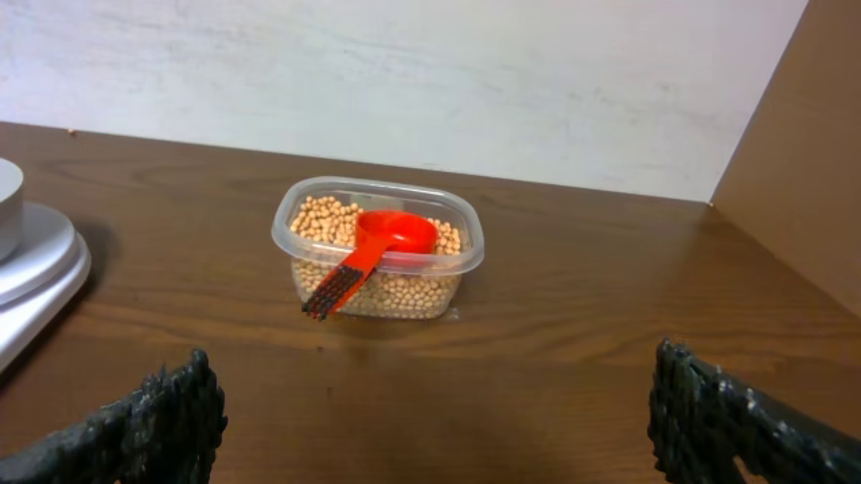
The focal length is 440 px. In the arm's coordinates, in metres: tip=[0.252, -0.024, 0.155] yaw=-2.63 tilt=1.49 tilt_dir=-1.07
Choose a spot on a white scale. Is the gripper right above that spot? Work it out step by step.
White scale: pixel (46, 268)
Spot straight below the gripper: below the picture
Error right in the picture: about -0.241 m
Error up in the picture: about 0.174 m
Picture right, in the arm's axes = (cos(yaw), sin(yaw)) = (cos(-2.63), sin(-2.63)) = (-0.872, -0.490)
Picture up, in the arm's axes = (-sin(yaw), cos(yaw)) = (0.490, -0.872)
Move = error right * picture right + error up * picture up = -0.241 * (-0.872, -0.490) + 0.174 * (0.490, -0.872) = (0.295, -0.034) m
New position = tip + move = (0.252, -0.024) + (0.295, -0.034) = (0.547, -0.058) m
Distance to move = sqrt(0.295^2 + (-0.034)^2) = 0.297 m
Lined up (within 0.02 m)? 0.297 >= 0.02, so no
